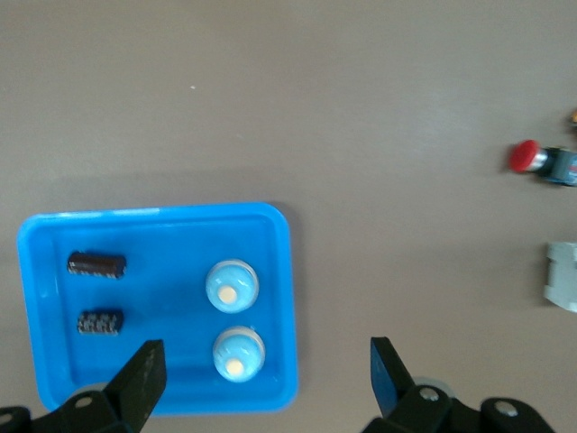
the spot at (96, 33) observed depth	16.5 in
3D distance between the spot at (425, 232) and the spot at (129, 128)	15.4 in
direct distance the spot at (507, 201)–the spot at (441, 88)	6.3 in
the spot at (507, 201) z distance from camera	16.8 in
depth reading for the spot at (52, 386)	17.3 in
